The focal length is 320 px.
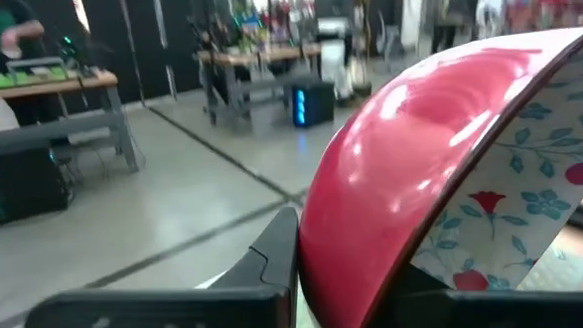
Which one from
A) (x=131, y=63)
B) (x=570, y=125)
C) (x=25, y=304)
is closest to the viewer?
(x=570, y=125)

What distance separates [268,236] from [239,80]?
4041 millimetres

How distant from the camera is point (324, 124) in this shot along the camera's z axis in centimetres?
399.0

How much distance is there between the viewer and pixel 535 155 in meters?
0.125

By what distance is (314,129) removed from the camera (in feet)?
12.480

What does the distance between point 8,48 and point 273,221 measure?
11.599 ft

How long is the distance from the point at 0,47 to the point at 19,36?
0.219 meters

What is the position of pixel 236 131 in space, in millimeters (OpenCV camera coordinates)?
(-661, -388, 3874)

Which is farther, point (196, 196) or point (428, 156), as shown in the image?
point (196, 196)

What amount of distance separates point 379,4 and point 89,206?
4307 mm

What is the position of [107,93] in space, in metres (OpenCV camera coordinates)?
(-1.581, -0.602, 2.722)

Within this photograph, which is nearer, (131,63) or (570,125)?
(570,125)

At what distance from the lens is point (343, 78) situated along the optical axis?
4.484 metres

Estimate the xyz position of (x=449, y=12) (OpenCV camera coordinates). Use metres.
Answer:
(2.061, -1.980, 4.255)

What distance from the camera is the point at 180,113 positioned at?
4682 millimetres

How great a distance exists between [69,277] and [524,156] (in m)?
2.158

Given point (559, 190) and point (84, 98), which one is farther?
point (84, 98)

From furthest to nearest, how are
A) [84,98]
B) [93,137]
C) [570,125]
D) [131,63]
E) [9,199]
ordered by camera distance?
1. [131,63]
2. [93,137]
3. [84,98]
4. [9,199]
5. [570,125]

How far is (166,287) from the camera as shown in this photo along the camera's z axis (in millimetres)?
1625

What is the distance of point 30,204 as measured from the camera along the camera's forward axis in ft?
7.552

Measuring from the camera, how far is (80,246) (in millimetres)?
1968

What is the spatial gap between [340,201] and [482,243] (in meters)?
0.102

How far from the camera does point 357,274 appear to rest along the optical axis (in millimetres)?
66
